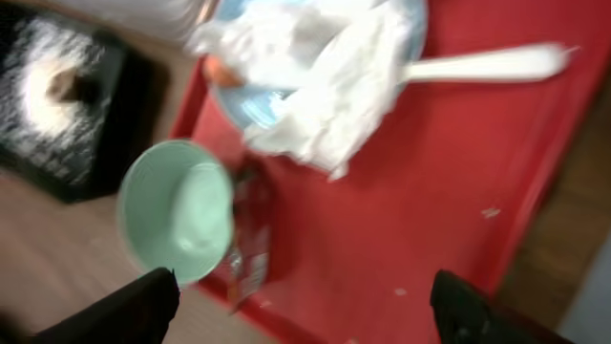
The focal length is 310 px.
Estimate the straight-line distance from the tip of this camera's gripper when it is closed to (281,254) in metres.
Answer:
0.18

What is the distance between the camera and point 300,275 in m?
0.27

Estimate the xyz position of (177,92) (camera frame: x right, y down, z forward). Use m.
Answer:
(-0.131, -0.083, 0.323)

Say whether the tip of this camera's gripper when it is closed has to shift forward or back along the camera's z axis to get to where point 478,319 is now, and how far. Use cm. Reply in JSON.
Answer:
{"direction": "back", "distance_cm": 2.5}

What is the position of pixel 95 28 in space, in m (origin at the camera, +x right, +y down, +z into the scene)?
(-0.242, -0.168, 0.359)

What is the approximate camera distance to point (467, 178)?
0.749 ft

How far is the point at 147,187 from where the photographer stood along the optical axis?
0.945 ft

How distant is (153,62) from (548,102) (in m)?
0.36

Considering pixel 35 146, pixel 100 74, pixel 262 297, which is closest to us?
pixel 262 297

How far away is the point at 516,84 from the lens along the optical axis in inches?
8.65

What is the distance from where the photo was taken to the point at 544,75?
20.8cm

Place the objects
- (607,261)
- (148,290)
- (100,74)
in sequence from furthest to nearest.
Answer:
1. (100,74)
2. (607,261)
3. (148,290)

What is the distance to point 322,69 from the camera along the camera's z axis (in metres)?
0.22

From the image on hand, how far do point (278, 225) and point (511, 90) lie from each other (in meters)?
0.21

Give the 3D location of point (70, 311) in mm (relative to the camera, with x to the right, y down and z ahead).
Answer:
(-274, 165, 361)

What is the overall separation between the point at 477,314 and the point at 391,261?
180mm

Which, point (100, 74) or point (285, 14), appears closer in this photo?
point (285, 14)

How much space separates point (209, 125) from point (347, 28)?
6.30 inches

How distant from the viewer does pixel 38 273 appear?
0.38m

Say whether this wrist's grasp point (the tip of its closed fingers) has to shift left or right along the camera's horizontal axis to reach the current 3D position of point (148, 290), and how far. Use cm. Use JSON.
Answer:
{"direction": "left", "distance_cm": 3.9}

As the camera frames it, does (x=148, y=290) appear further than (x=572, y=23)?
No

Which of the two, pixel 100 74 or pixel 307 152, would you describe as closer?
pixel 307 152

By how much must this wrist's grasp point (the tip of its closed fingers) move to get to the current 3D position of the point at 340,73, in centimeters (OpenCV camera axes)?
(2.6, -10.3, 12.0)

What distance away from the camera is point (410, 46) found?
21.9cm

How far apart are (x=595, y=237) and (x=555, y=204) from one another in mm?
30

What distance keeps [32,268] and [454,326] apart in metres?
0.49

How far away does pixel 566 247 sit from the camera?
20.9 cm
